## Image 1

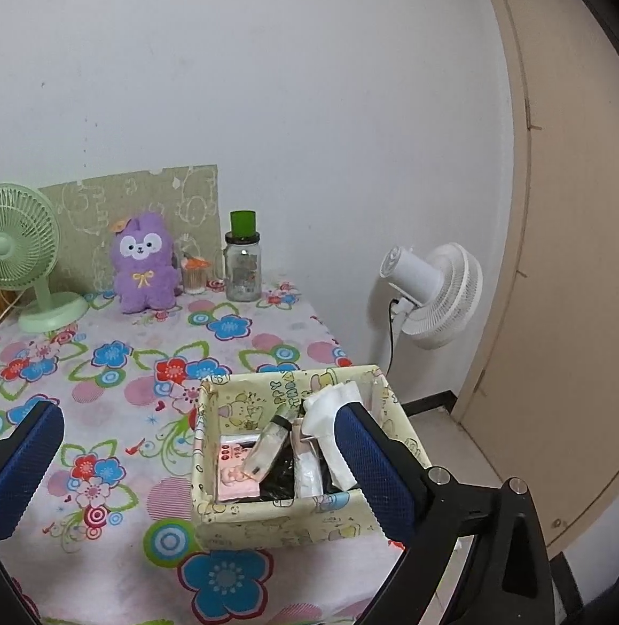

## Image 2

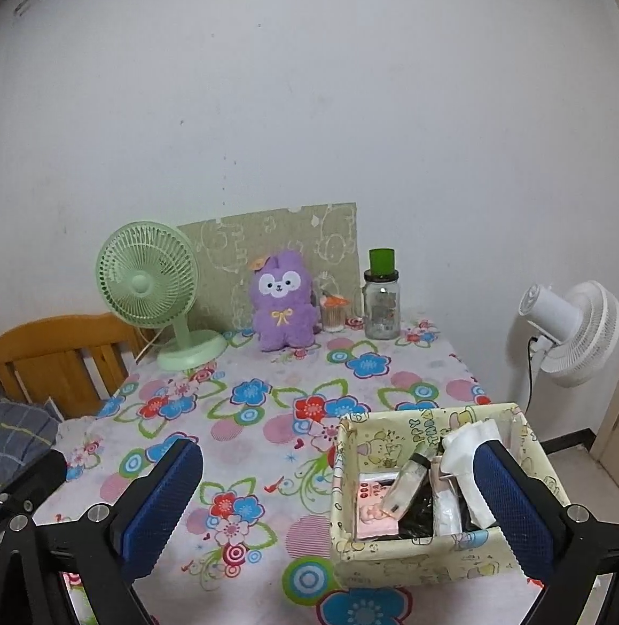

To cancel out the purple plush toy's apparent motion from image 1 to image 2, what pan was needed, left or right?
Right

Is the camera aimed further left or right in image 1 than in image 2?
Right

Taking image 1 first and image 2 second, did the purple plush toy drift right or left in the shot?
Right

